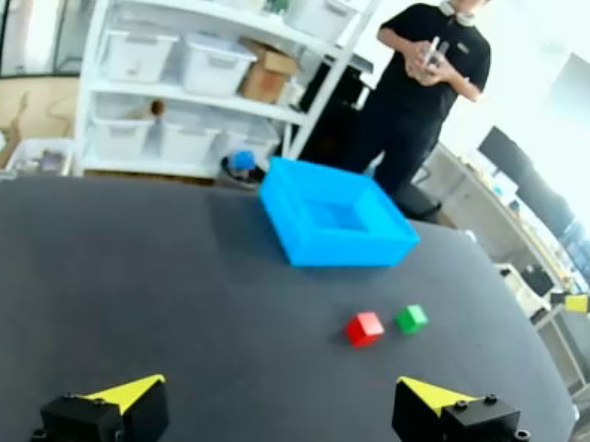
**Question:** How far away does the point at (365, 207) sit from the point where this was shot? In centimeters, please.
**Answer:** around 60 cm

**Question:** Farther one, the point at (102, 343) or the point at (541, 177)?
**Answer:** the point at (541, 177)

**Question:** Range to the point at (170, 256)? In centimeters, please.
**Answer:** around 34 cm

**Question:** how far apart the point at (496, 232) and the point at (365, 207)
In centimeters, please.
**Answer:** around 262 cm

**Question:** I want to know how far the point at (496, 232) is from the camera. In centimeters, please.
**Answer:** around 253 cm

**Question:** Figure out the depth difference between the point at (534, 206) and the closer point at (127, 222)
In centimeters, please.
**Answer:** around 209 cm

